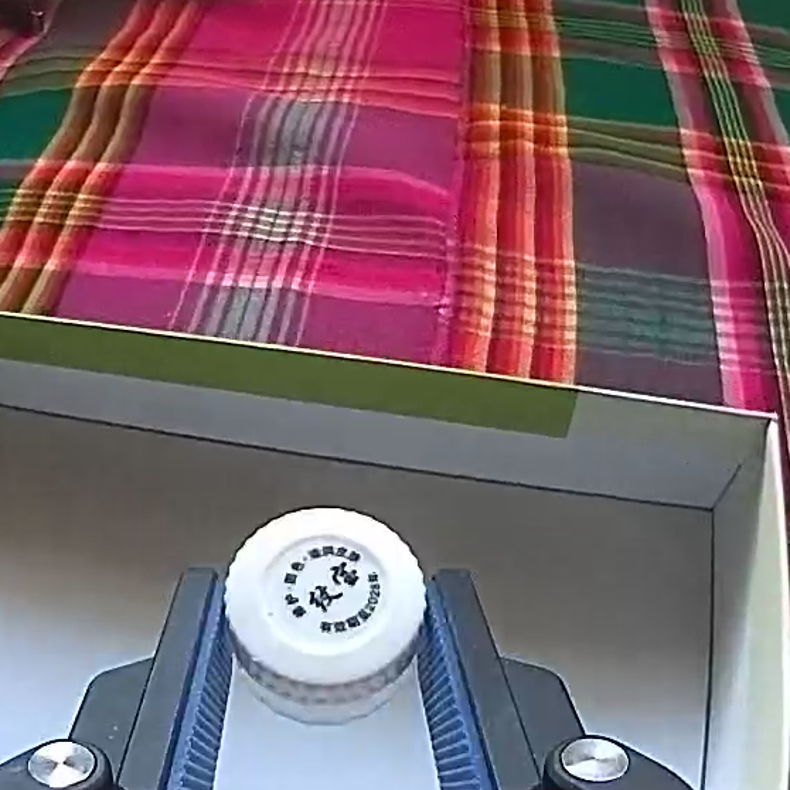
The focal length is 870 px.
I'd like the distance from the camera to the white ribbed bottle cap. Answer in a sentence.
The camera depth at the white ribbed bottle cap is 4.4 inches.
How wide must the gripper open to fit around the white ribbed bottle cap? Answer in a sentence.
Measured across, the white ribbed bottle cap comes to 1.0 inches.
